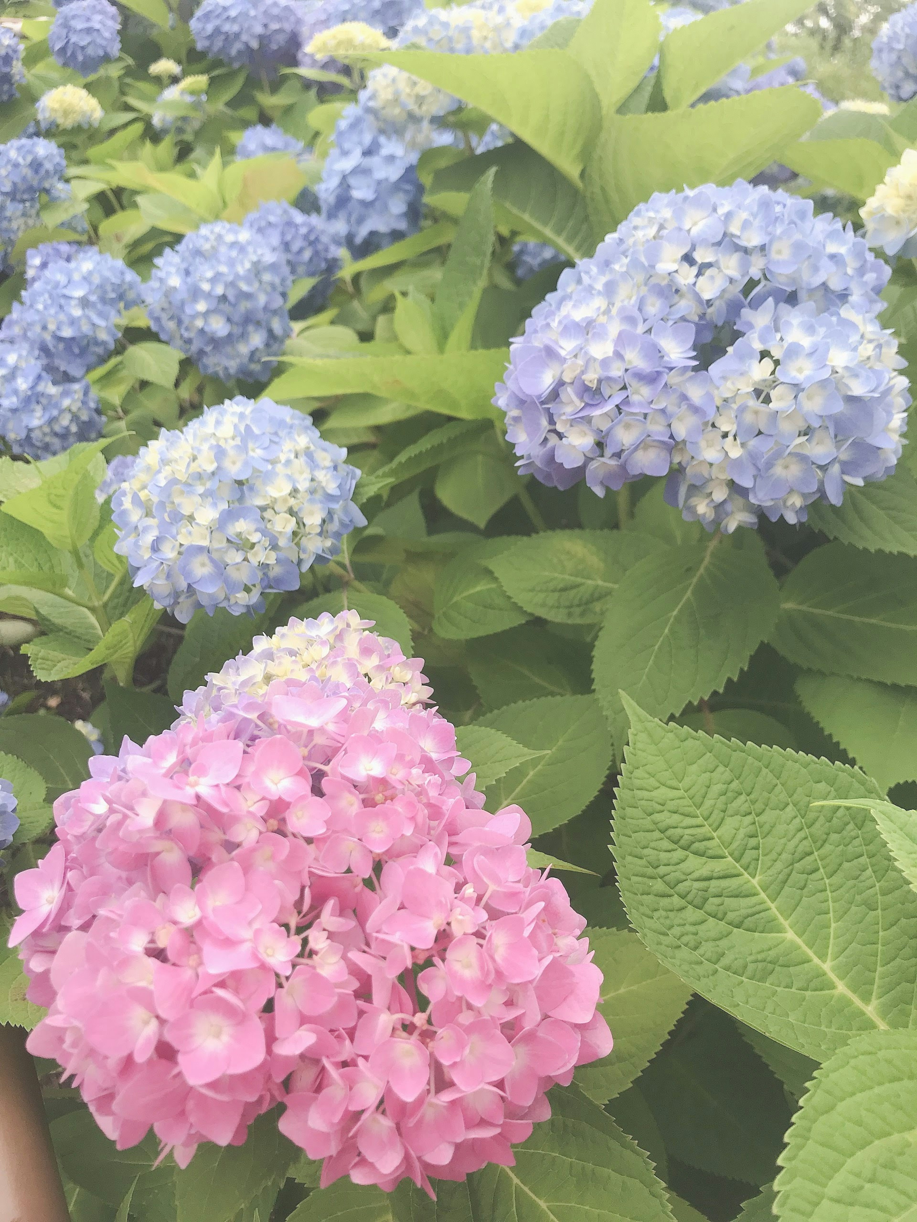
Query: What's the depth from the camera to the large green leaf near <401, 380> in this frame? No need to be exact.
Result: Approx. 0.55 meters.
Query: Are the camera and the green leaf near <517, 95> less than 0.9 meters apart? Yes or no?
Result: Yes.
